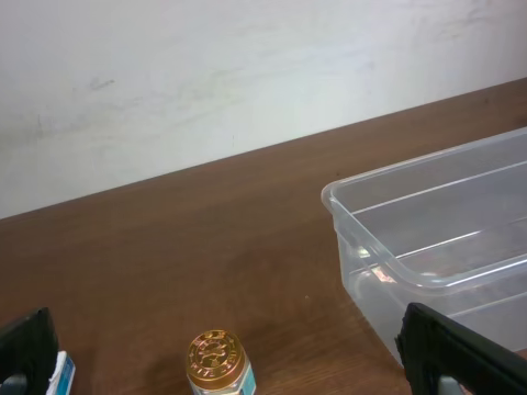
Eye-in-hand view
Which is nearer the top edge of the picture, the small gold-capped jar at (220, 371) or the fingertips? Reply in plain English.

The fingertips are closer to the top edge than the small gold-capped jar at (220, 371).

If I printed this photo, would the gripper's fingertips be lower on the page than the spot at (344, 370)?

No.

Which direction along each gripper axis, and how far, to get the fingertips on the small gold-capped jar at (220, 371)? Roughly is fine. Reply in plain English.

1 centimeter to the left, 12 centimeters down and 8 centimeters forward, gripper frame.

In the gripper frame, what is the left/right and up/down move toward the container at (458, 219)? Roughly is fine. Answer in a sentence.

To line the gripper up with the container at (458, 219) in its own frame, it should move 22 centimeters to the right and 10 centimeters down.

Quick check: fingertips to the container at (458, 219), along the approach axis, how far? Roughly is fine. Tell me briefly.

Around 22 centimeters forward.

